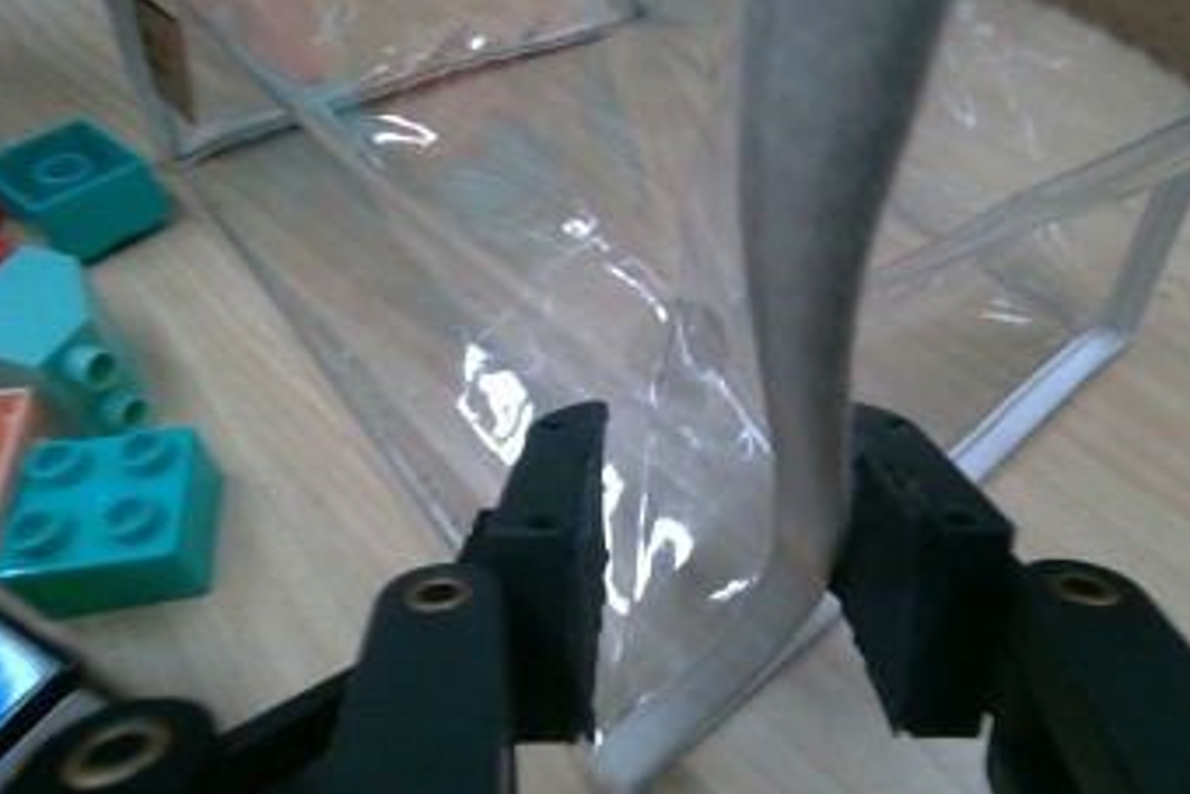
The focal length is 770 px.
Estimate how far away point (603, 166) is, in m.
0.266
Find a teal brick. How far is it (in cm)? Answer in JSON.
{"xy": [110, 522], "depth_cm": 14.6}
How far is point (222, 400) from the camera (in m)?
0.192
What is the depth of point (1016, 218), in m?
0.268
